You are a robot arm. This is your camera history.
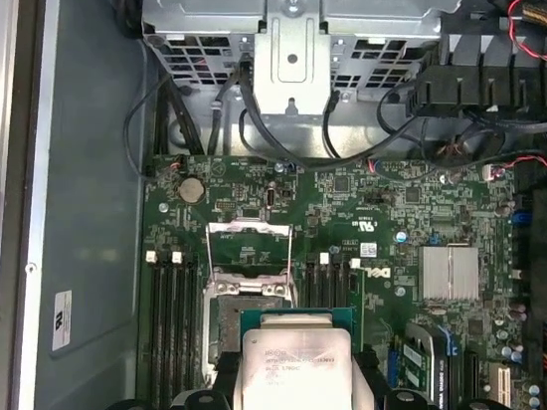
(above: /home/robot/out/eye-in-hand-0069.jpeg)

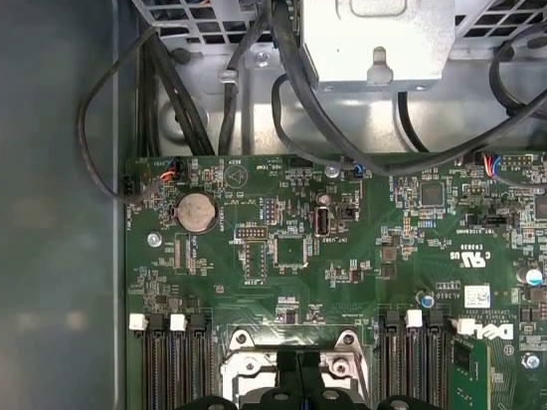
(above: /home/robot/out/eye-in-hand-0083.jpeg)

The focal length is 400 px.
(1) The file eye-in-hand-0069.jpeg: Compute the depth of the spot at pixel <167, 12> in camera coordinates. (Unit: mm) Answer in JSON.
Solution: {"estimate_mm": 257}
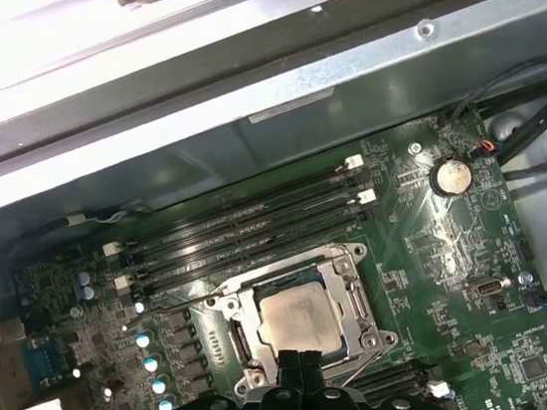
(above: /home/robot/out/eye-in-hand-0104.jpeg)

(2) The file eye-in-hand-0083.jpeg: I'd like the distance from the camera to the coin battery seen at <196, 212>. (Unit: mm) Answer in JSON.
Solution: {"estimate_mm": 204}
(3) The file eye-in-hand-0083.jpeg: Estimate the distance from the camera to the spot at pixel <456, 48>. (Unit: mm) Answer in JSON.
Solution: {"estimate_mm": 222}
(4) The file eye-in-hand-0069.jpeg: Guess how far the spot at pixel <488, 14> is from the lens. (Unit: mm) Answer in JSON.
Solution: {"estimate_mm": 251}
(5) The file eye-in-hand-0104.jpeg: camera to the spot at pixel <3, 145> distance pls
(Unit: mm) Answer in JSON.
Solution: {"estimate_mm": 92}
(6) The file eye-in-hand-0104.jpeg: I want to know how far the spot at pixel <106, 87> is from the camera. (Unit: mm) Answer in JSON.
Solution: {"estimate_mm": 91}
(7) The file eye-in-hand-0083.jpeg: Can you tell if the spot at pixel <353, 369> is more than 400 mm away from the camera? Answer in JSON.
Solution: {"estimate": false}
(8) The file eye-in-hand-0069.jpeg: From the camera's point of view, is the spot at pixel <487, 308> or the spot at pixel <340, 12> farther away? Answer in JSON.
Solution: {"estimate": "spot at pixel <487, 308>"}
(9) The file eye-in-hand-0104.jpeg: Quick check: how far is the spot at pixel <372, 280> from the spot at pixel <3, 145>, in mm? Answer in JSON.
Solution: {"estimate_mm": 196}
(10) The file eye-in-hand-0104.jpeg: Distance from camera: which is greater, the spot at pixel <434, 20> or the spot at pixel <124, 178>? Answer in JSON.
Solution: {"estimate": "spot at pixel <124, 178>"}
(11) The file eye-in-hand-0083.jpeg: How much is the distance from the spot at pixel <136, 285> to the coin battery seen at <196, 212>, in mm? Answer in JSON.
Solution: {"estimate_mm": 52}
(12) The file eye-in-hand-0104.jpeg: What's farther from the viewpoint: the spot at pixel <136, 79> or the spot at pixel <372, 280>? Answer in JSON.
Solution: {"estimate": "spot at pixel <372, 280>"}
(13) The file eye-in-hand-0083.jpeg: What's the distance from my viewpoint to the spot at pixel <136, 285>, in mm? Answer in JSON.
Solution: {"estimate_mm": 210}
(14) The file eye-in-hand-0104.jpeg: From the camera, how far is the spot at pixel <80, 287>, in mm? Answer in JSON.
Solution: {"estimate_mm": 242}
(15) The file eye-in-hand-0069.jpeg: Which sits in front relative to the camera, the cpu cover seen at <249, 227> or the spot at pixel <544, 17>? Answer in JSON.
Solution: {"estimate": "spot at pixel <544, 17>"}
